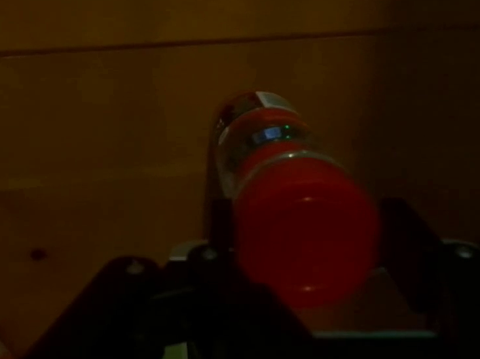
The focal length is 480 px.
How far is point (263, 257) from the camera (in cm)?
16.2
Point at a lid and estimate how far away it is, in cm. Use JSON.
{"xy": [306, 216], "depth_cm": 15.8}
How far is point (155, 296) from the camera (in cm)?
11.4
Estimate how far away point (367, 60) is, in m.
0.28
